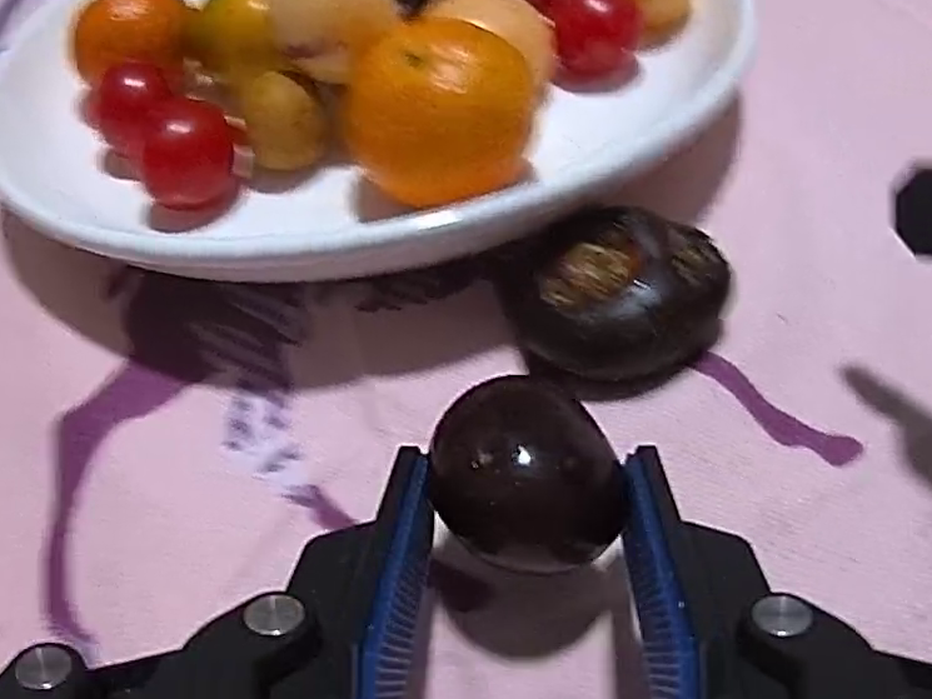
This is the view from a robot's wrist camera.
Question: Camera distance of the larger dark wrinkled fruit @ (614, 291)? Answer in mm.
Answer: around 161 mm

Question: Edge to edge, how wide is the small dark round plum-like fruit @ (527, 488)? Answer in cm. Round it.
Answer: around 3 cm

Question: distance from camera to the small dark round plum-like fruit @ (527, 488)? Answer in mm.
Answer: around 106 mm

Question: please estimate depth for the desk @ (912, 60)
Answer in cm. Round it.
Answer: around 26 cm

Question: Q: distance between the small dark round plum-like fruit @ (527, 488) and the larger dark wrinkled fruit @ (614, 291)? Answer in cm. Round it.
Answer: around 6 cm

